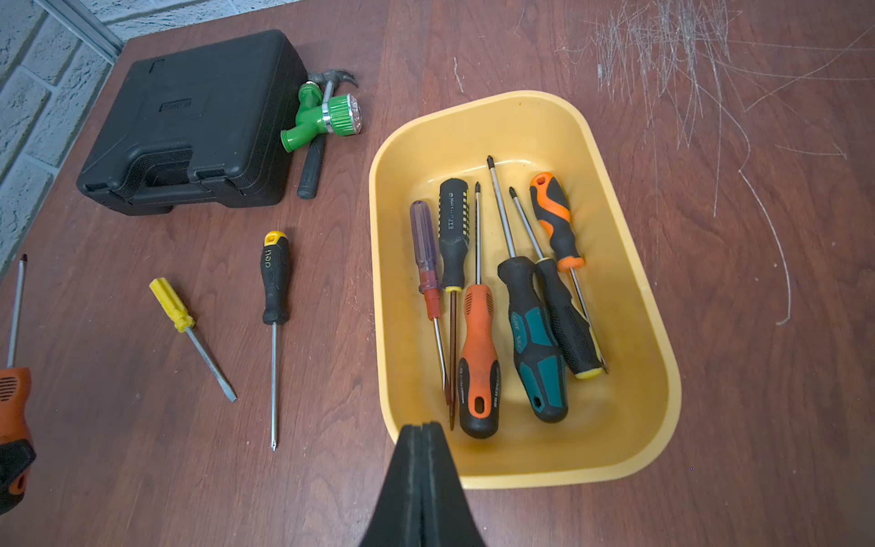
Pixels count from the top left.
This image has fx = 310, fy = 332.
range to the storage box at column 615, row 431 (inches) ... 7
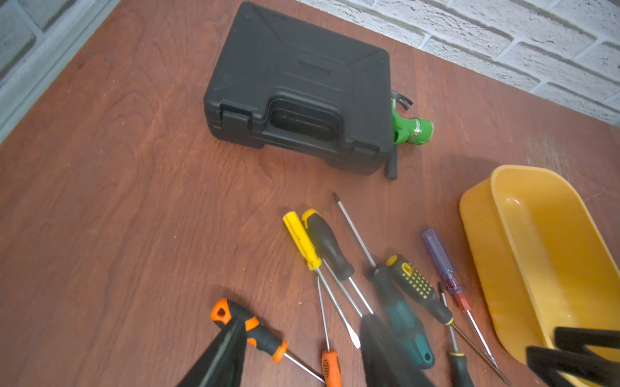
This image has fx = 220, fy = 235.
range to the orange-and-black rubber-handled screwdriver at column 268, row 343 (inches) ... 8
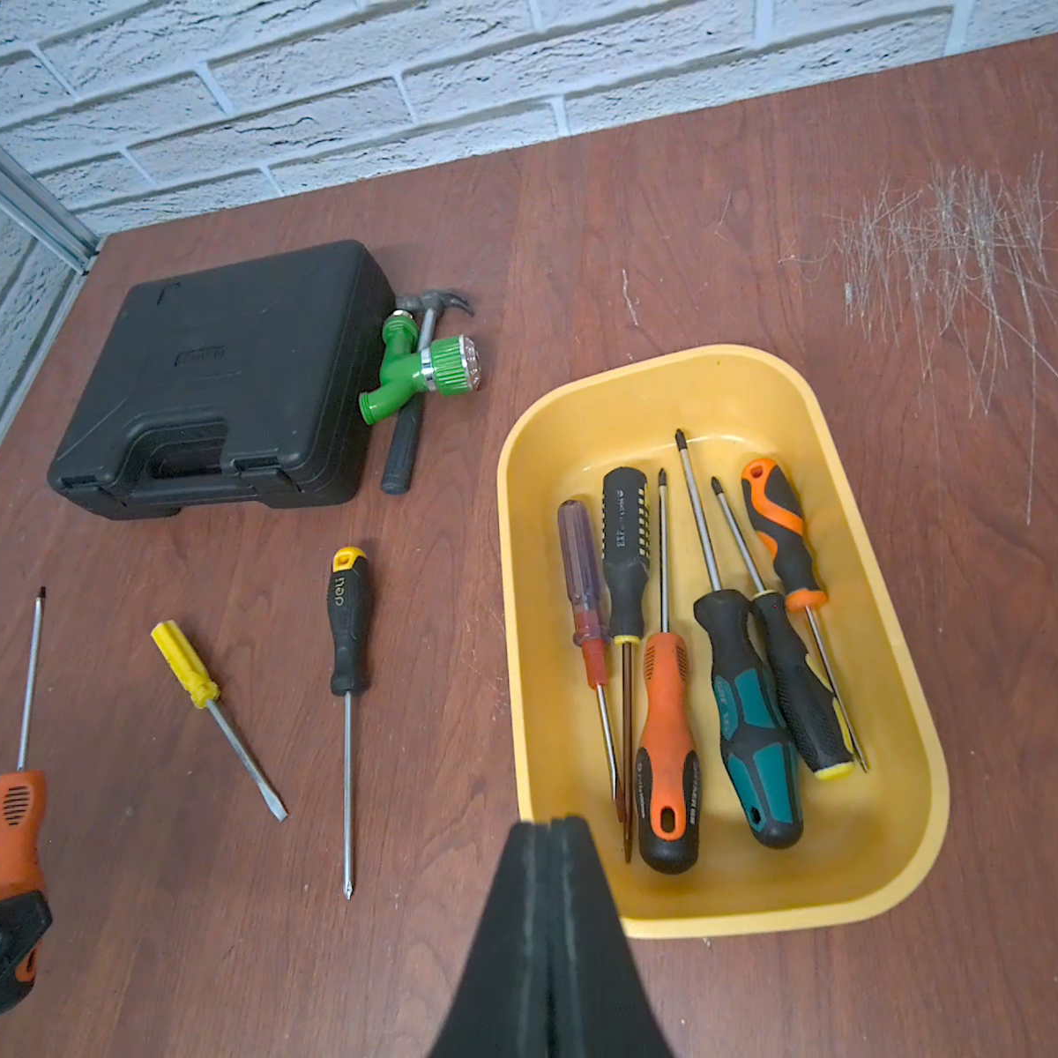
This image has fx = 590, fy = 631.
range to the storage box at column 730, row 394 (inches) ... 13
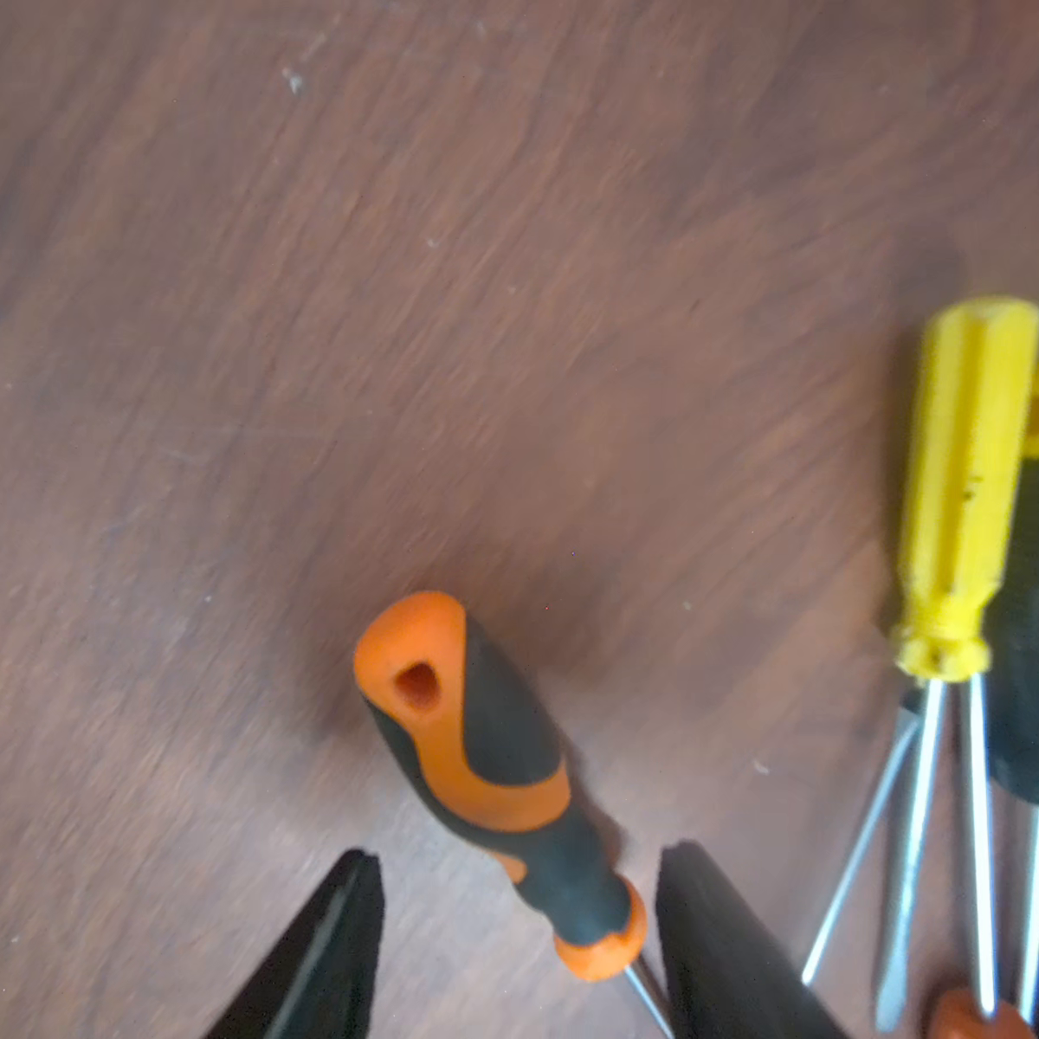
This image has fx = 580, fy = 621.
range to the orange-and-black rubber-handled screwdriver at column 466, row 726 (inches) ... 4
